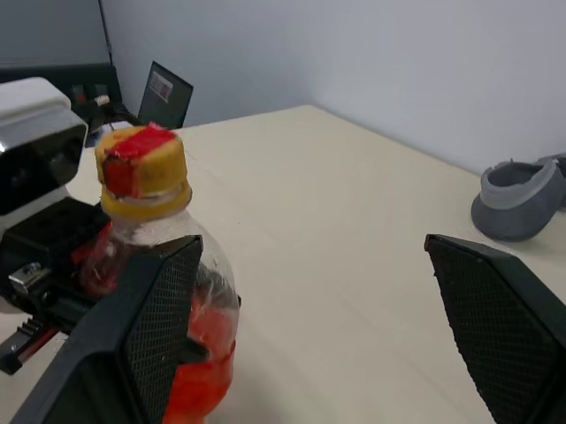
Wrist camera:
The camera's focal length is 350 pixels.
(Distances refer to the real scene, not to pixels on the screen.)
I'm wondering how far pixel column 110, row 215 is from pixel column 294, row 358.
214 mm
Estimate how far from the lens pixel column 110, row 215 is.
116 mm
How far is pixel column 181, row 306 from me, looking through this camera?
86 mm
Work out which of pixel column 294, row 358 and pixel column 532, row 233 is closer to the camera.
pixel column 294, row 358
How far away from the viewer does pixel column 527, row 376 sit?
63 mm
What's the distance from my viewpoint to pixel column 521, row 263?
75 mm
